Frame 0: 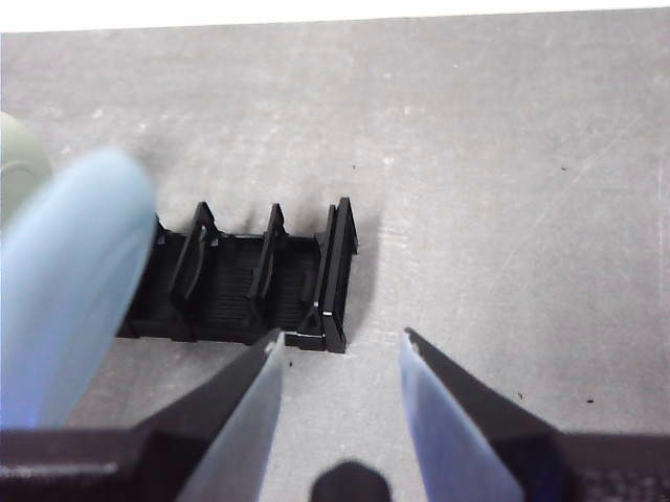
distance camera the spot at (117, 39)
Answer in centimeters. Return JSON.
{"result_cm": 74.5}

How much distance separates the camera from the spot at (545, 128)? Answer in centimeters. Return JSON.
{"result_cm": 53.6}

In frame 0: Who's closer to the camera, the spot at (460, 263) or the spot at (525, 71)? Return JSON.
{"result": "spot at (460, 263)"}

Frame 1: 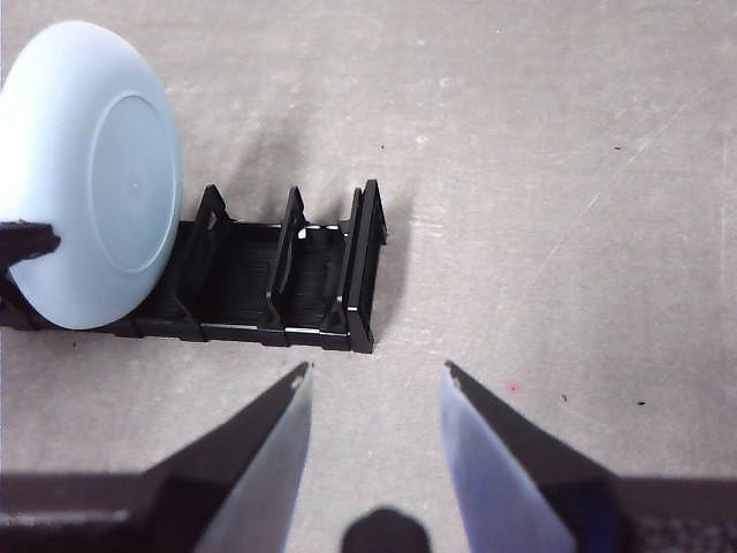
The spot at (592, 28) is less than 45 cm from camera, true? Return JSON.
{"result": false}

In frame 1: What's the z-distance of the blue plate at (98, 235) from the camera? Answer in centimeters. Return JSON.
{"result_cm": 31.6}

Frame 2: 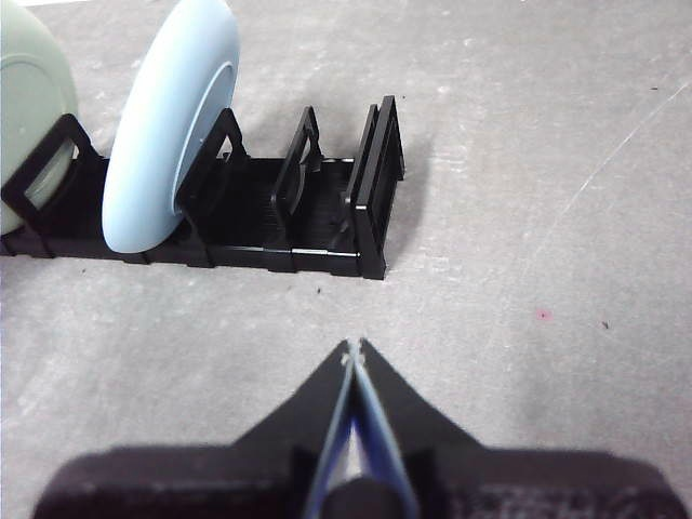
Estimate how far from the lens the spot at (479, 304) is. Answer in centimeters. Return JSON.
{"result_cm": 33.6}

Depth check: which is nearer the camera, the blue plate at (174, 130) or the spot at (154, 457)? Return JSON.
{"result": "spot at (154, 457)"}

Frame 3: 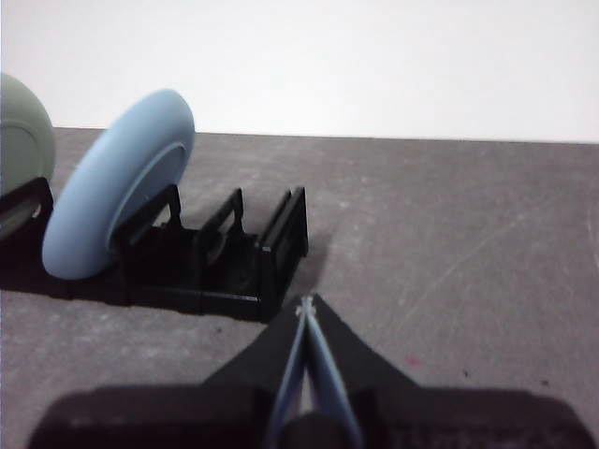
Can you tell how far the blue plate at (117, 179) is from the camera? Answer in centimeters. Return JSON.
{"result_cm": 31.5}

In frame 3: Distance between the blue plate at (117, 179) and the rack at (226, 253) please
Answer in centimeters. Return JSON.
{"result_cm": 14.6}

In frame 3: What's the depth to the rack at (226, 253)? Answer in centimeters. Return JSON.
{"result_cm": 43.2}

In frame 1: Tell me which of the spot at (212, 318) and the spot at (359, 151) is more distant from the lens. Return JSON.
{"result": "spot at (359, 151)"}

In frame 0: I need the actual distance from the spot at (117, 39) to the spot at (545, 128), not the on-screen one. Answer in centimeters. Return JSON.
{"result_cm": 64.9}

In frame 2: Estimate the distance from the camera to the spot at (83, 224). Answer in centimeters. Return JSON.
{"result_cm": 44.2}

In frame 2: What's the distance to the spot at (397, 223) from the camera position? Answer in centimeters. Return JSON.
{"result_cm": 39.4}

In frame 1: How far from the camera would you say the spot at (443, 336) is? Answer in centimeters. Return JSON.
{"result_cm": 42.1}

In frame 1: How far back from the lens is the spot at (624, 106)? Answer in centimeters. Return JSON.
{"result_cm": 51.6}

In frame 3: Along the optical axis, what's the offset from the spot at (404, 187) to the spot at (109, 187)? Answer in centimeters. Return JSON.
{"result_cm": -27.2}

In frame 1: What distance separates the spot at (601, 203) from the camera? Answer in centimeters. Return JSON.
{"result_cm": 46.4}

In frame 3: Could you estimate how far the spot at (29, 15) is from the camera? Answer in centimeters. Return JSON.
{"result_cm": 82.7}

